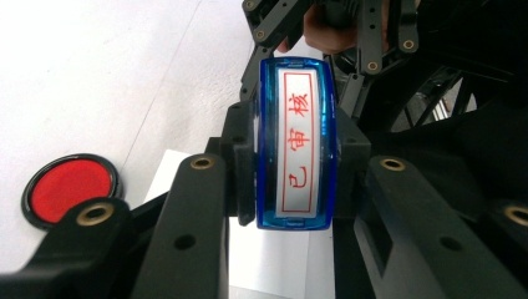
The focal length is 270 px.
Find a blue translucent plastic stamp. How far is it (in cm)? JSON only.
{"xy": [295, 113], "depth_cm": 8.7}
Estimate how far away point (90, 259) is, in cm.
4.9
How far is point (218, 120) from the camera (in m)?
0.297
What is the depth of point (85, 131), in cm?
26.1
